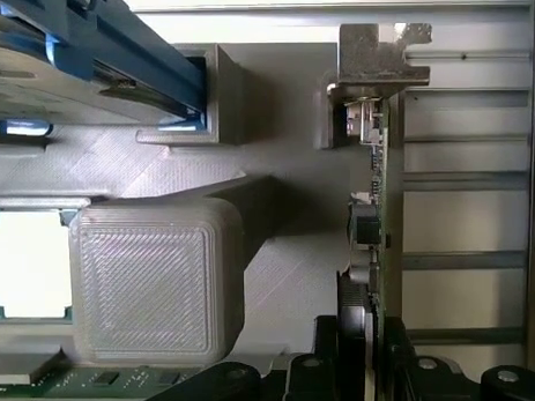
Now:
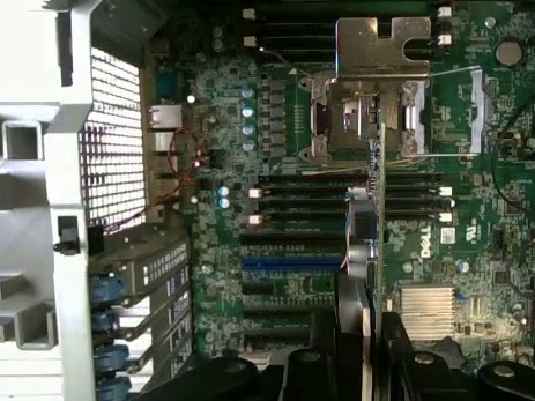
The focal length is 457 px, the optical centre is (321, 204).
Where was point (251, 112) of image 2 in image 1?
out of view
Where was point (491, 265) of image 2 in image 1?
out of view
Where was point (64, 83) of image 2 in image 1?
out of view
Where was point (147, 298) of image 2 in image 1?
out of view
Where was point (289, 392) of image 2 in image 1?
on the gripper
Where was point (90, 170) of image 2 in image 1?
out of view
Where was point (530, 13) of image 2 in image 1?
out of view
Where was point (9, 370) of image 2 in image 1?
out of view
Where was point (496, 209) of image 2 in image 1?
out of view
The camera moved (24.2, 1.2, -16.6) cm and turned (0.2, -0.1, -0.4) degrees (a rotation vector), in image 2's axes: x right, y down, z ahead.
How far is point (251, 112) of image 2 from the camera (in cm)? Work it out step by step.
In image 1: out of view, so can't triangulate
Depth ≈ 35.5 cm
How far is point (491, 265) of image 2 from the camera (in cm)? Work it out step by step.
In image 1: out of view, so can't triangulate
Depth ≈ 36.9 cm
